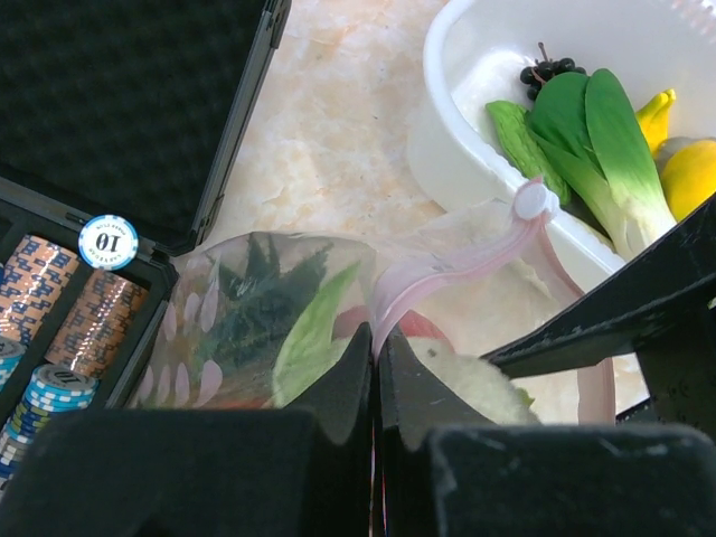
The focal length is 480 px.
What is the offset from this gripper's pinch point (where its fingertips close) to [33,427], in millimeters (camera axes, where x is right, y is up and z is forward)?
(-211, -81, 161)

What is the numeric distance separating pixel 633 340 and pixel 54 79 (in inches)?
15.35

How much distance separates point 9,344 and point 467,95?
45.4 cm

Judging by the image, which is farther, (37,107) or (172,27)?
(37,107)

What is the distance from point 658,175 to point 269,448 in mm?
520

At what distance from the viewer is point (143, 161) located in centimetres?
35.8

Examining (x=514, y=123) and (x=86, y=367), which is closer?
(x=86, y=367)

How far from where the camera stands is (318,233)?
44.7 centimetres

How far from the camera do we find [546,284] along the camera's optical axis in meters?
0.19

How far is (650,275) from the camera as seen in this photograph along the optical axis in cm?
14.3

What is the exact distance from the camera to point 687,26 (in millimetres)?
428

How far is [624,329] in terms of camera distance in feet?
0.52

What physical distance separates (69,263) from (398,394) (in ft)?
1.08

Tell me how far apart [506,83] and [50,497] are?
1.847 feet

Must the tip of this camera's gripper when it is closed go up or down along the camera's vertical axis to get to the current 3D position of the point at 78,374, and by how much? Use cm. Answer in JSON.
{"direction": "down", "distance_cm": 5.4}

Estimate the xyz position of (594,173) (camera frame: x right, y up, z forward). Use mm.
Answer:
(207, 83, 411)

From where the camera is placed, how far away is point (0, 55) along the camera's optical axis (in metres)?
0.34

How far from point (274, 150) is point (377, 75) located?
13.8cm

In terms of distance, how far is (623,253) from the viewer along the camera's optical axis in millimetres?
409

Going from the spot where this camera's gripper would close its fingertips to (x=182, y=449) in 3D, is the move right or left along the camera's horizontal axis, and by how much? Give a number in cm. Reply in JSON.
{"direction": "left", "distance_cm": 1.9}

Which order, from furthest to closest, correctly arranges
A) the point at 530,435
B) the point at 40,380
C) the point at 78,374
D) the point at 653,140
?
the point at 653,140, the point at 78,374, the point at 40,380, the point at 530,435

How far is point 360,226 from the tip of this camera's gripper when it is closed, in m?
0.31

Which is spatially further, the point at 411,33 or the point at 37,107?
the point at 411,33

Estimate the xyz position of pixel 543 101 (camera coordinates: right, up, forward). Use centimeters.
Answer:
(17.3, 15.6, 44.1)

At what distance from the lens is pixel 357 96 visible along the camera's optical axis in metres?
0.49

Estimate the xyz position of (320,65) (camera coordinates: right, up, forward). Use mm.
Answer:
(-37, 205, 488)

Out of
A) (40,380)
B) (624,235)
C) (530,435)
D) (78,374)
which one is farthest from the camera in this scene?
(624,235)
